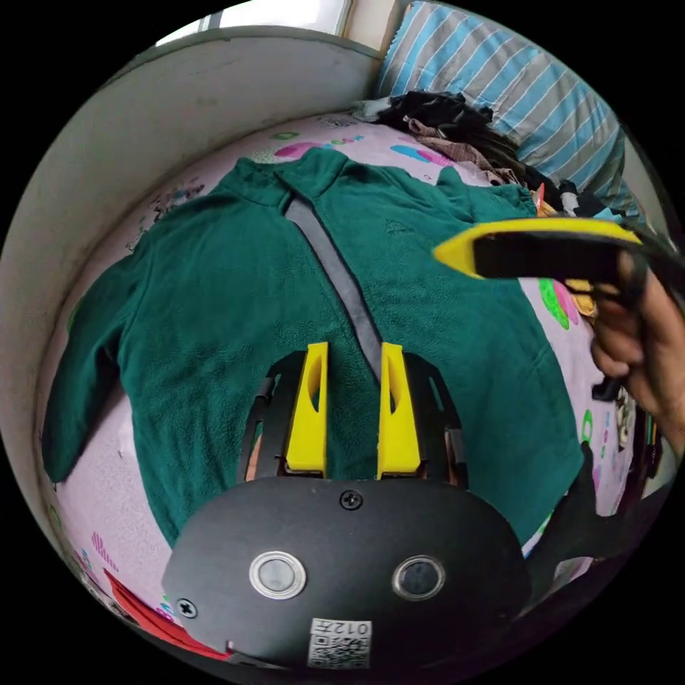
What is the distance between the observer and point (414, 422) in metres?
0.077

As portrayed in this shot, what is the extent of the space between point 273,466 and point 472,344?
22.2cm

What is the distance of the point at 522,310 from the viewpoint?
218mm

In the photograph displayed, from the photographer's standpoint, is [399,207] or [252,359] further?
[399,207]

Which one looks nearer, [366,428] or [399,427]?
[399,427]

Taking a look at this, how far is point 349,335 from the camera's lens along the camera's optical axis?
0.186 m

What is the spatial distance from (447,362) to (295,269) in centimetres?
18.5

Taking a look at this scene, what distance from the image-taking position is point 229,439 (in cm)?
14.0

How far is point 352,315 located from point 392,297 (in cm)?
5.0

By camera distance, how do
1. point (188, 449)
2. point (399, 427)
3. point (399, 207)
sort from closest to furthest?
point (399, 427), point (188, 449), point (399, 207)

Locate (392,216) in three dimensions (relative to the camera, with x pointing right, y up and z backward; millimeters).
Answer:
(66, 191, -249)

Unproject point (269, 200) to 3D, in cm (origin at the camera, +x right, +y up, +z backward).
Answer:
(-11.0, 21.2, -22.9)

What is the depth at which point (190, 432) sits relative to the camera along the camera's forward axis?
133mm

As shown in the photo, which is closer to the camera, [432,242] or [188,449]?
[188,449]

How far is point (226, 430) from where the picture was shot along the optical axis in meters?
0.142

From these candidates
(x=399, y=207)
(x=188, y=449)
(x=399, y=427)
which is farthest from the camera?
(x=399, y=207)

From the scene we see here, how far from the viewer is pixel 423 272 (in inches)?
8.80

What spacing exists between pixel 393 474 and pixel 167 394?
0.196 meters

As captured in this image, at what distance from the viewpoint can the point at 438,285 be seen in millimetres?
220

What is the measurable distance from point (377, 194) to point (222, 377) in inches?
12.92

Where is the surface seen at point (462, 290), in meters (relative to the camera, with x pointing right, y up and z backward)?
(0.145, 0.074, -0.222)

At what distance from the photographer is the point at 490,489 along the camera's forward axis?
15.3 cm

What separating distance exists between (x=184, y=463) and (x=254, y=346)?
0.419 feet
